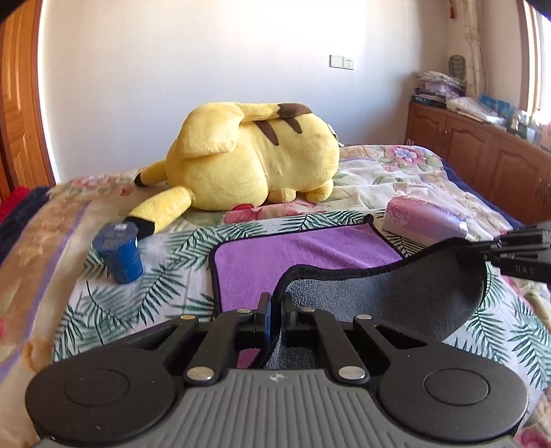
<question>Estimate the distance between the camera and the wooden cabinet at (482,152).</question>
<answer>Approx. 101.4 cm</answer>
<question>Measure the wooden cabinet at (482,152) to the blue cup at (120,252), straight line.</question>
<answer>Approx. 158.9 cm</answer>
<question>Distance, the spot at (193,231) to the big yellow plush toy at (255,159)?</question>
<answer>Approx. 19.3 cm</answer>
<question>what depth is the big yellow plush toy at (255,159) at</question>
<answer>Approx. 49.3 cm</answer>
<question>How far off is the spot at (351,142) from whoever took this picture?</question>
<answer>Approx. 160.3 cm</answer>
